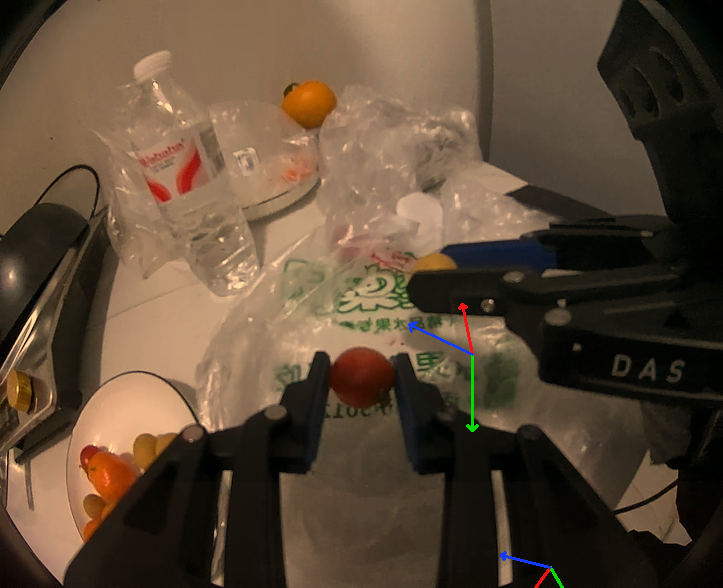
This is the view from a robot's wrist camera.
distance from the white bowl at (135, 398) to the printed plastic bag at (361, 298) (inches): 8
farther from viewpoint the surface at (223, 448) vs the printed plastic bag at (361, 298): printed plastic bag at (361, 298)
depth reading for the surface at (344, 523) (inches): 4
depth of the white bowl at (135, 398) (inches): 6
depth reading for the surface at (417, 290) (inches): 4
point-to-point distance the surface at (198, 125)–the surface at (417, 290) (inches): 7
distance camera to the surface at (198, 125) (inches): 6
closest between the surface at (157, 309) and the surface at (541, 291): surface at (541, 291)
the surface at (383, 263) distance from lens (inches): 9
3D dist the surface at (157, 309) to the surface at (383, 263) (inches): 10
